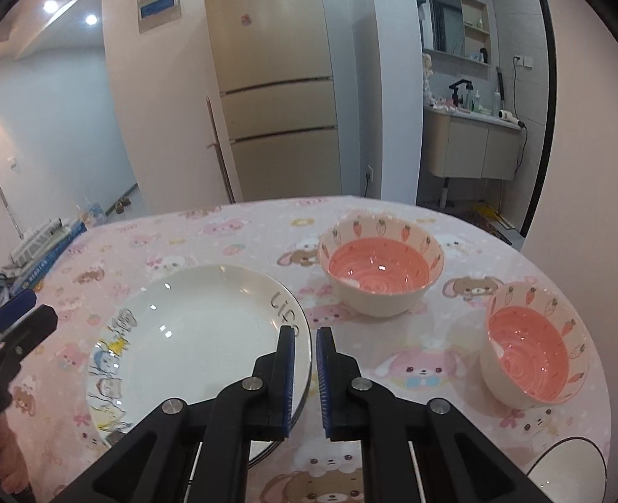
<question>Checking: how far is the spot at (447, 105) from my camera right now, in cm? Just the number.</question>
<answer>110.4</answer>
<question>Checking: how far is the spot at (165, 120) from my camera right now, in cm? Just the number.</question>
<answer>136.1</answer>
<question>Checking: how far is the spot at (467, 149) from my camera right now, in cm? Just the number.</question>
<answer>123.9</answer>
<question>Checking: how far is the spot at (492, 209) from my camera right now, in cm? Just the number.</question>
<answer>182.2</answer>
